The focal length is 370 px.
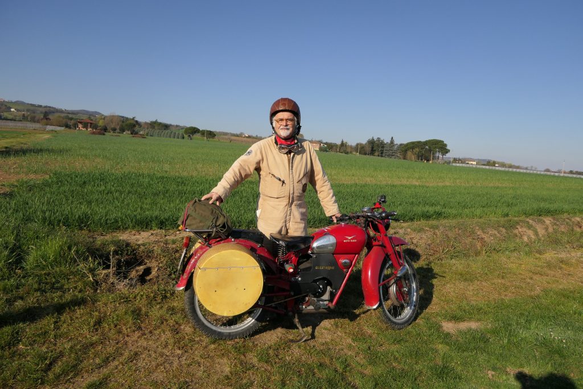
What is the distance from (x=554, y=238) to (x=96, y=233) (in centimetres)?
970

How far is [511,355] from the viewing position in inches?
135

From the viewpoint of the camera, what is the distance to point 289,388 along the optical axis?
109 inches

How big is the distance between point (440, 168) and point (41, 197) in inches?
1714

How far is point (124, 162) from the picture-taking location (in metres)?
19.2

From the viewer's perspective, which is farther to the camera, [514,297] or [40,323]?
[514,297]

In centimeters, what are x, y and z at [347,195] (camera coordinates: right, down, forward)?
(171, 4, 1132)

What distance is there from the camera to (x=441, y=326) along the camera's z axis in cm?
404

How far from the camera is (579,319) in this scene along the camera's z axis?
435cm

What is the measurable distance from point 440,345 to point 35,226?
476 centimetres

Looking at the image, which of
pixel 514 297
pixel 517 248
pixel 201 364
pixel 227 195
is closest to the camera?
pixel 201 364

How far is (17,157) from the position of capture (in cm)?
1648

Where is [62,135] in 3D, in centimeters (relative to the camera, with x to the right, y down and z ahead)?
(-3275, -846, 5244)

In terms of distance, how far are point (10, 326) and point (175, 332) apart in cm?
130

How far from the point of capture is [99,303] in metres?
3.59

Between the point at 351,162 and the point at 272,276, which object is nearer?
the point at 272,276

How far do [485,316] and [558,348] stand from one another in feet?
2.62

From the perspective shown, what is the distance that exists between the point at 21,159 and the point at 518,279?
60.6 feet

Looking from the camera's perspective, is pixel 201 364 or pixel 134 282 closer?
pixel 201 364

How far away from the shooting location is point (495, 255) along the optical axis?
7.18 metres

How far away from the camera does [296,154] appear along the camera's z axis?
372cm

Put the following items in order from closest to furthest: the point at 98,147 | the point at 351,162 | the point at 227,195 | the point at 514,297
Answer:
the point at 227,195 < the point at 514,297 < the point at 98,147 < the point at 351,162

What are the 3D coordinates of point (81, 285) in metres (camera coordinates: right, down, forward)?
(-2.15, 0.93, 3.76)
